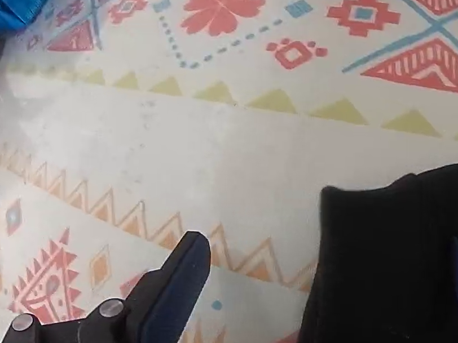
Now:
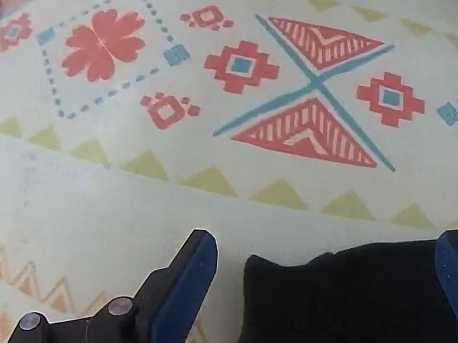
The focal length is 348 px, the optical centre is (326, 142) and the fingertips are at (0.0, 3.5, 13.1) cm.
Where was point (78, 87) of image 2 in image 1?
[200, 42]
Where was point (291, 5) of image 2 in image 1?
out of view
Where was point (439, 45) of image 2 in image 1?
out of view
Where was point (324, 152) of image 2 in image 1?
[451, 85]
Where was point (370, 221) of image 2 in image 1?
out of view
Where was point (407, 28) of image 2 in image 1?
out of view
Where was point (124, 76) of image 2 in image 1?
[248, 28]
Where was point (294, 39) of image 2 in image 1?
out of view
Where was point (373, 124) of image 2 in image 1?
out of view
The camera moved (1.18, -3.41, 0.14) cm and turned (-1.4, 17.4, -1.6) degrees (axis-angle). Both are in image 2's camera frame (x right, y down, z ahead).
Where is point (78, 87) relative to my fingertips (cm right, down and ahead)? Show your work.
Match in image 1: (200, 42)
Lens distortion: large, but it mostly cancels out here
Without the rotation = (200, 42) rotated by (1.4, -17.4, 1.6) degrees = (63, 8)
Shift in y = 8 − 87 = -79 px
Pixels from centre = 8 − 142 = -134 px
Depth = (focal length × move down − pixels from centre × move ahead) ÷ shift = (348 × (-3.41) − (-134) × 0.14) ÷ (-79) = (-1186.68 − (-18.76)) ÷ (-79) = -1167.92 ÷ (-79) = 14.8 cm
Right of the camera ≈ -13.1 cm
Down from the camera ≈ -2.9 cm
From the fingertips = (right, down, depth) − fingertips = (-13.1, -2.9, 14.8) − (0.0, 3.5, 13.1) = (-13.1, -6.4, 1.7) cm
Would the fingertips close on that exact spot? no
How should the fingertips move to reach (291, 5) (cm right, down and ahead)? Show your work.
Match in image 1: out of view, so can't triangulate
Estimated depth ≈ 19.6 cm
Right of the camera ≈ -2.1 cm
Down from the camera ≈ -8.2 cm
From the fingertips = (right, down, depth) − fingertips = (-2.1, -8.2, 19.6) − (0.0, 3.5, 13.1) = (-2.1, -11.7, 6.5) cm
Would the fingertips close on that exact spot? no
